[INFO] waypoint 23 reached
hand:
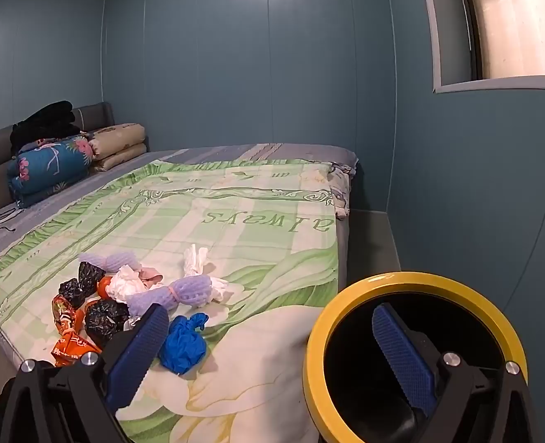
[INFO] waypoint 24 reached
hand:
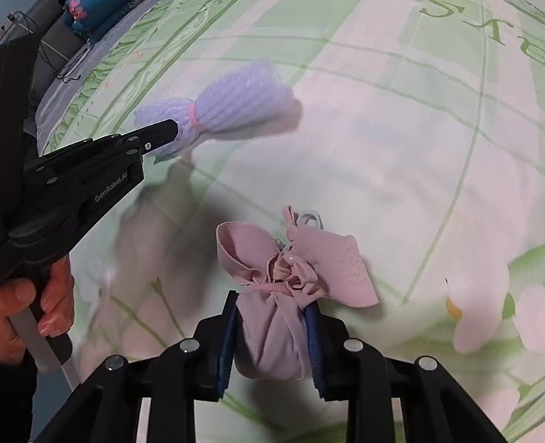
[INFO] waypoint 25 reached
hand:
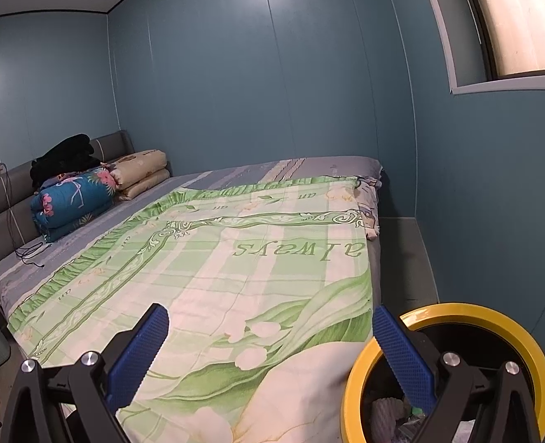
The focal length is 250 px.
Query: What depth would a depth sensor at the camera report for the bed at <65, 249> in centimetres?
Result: Somewhere near 99.8 centimeters.
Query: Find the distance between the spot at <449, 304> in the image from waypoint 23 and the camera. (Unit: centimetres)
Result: Roughly 27.6 centimeters from the viewpoint.
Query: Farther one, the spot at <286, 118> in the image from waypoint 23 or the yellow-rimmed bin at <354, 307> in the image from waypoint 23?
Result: The spot at <286, 118> in the image from waypoint 23 is deeper.
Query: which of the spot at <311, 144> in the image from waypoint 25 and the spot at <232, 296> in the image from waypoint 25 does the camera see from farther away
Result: The spot at <311, 144> in the image from waypoint 25 lies farther out.
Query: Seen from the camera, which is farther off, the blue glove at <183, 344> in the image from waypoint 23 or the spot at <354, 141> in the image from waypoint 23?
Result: The spot at <354, 141> in the image from waypoint 23 is further away.
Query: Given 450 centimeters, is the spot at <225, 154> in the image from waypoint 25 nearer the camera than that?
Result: yep
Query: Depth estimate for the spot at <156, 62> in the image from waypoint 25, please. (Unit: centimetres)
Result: Approximately 182.6 centimeters.
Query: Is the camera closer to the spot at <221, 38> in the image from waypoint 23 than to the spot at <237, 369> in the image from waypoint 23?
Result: nope
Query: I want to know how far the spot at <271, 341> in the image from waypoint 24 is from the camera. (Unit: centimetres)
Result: 9.4 centimeters.
